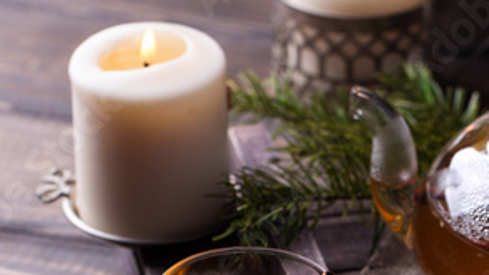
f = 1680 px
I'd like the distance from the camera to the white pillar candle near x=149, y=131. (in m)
About 0.813 metres
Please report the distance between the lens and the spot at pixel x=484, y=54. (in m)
About 1.076 metres
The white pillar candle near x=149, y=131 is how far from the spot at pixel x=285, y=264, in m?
About 0.105 metres
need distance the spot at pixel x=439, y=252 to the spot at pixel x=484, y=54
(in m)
About 0.309 metres
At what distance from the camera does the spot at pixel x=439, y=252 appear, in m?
About 0.801 metres
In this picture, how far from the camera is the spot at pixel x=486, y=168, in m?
About 0.792 metres
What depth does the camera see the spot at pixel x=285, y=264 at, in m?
About 0.759 metres
